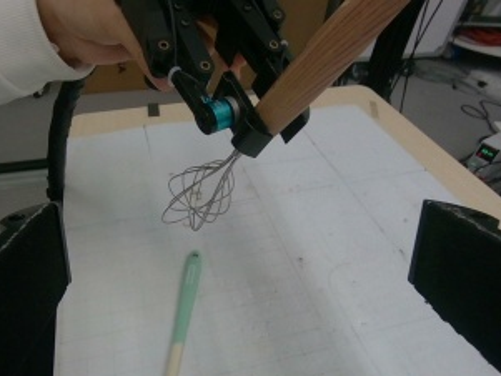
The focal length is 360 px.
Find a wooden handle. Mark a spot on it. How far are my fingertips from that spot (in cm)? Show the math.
Where the fingertips would meet: pixel (228, 219), depth ≈ 11.2 cm
Wooden handle: pixel (362, 17), depth ≈ 12.6 cm
Forward = object depth − fingertip depth = 12.6 − 11.2 = 1.4 cm
Right of the fingertips ≈ 4.8 cm
Down from the fingertips ≈ -7.0 cm
Straight-line distance = √(forward² + right² + down²) = √(1.4² + 4.8² + (-7.0)²) = 8.6 cm
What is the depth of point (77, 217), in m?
0.44
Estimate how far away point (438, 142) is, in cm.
167.8
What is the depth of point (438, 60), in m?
2.31
